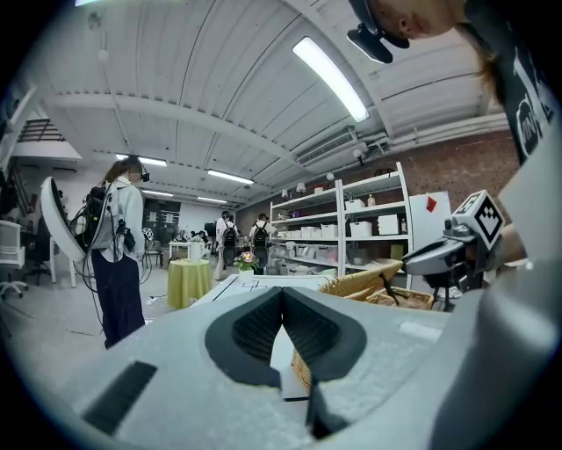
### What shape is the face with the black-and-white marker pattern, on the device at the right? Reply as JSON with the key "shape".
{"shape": "square"}

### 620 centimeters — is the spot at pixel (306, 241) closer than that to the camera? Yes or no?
Yes

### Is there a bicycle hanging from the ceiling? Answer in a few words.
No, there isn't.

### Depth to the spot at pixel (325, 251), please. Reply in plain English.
The spot at pixel (325, 251) appears at a camera distance of 223 centimeters.

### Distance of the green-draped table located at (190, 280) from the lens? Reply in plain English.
The estimated depth of the green-draped table located at (190, 280) from the camera is 130 centimeters.

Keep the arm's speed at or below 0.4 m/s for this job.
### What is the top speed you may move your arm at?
The arm may move at up to 0.4 m/s.

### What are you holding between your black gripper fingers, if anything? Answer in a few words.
A thin, pale, flat item

